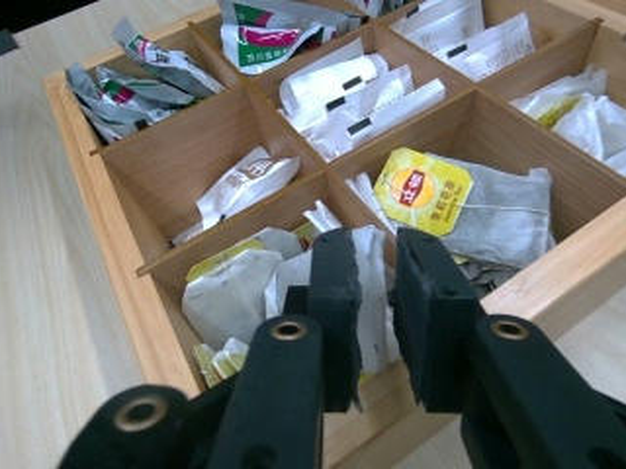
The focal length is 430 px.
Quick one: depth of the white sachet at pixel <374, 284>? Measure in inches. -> 4 in.
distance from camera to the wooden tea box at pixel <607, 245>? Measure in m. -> 0.11 m.
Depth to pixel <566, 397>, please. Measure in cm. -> 5 cm.
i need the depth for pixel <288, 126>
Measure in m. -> 0.17 m.
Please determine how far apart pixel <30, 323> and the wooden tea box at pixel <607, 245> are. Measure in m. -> 0.26 m.
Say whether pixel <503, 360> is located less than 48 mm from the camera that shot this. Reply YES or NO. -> NO.
